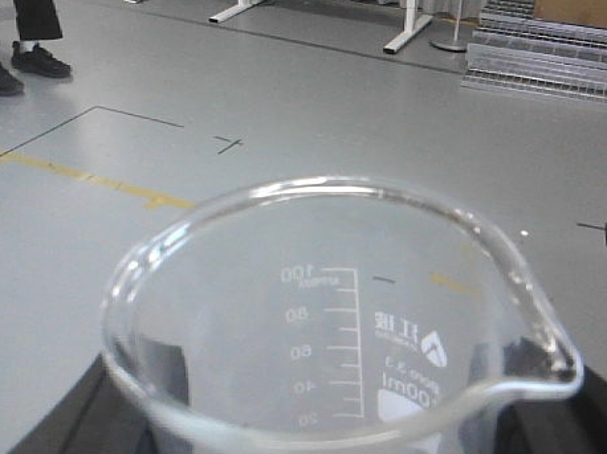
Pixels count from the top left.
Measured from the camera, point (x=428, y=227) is 13 cm away.
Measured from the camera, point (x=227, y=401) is 12 cm away.
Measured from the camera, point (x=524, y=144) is 246 cm away.
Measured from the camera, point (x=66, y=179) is 220 cm away.
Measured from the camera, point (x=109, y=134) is 248 cm away.
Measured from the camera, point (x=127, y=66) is 307 cm away.
